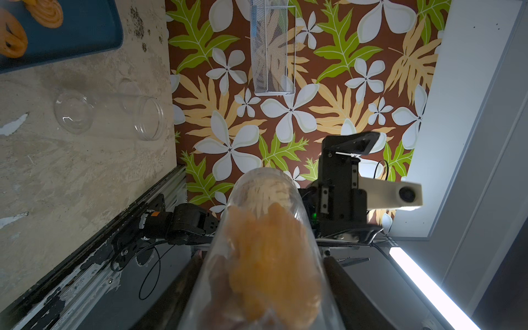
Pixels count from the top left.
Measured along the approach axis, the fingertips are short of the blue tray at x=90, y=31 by 29cm.
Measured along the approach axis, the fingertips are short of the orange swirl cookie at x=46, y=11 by 22cm.
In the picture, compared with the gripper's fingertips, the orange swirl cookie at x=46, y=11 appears higher.
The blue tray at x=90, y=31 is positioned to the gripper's left.
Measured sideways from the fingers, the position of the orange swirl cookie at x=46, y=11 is 26cm left.
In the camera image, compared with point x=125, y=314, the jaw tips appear higher.
